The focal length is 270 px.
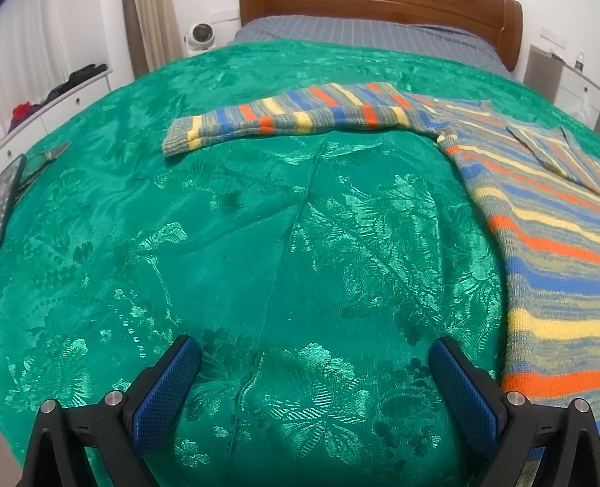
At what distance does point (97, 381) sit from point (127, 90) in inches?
23.65

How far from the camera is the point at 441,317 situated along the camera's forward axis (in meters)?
0.093

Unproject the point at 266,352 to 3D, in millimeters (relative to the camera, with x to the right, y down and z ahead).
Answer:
(-12, 38, 89)

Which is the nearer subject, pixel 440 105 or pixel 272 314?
pixel 272 314

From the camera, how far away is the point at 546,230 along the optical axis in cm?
11.9

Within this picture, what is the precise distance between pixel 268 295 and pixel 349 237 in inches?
1.75

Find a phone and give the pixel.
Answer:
[0, 209]

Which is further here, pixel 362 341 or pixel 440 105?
pixel 440 105

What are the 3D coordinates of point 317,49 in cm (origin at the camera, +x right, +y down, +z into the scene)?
(4.2, -54.6, 62.8)

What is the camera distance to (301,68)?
39.3cm

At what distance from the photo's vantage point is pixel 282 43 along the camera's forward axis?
31.22 inches

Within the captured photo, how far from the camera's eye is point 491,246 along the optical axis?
0.372 ft

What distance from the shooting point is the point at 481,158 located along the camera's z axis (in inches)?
6.77

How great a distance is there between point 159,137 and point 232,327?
0.211m

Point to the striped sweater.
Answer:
(574, 251)

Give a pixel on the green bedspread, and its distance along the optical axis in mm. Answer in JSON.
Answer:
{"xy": [273, 251], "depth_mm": 118}

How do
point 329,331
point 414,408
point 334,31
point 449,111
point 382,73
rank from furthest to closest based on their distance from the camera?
point 334,31 → point 382,73 → point 449,111 → point 329,331 → point 414,408

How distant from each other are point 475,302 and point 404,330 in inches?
1.41

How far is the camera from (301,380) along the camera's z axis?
0.082 m

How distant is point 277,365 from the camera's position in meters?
0.086
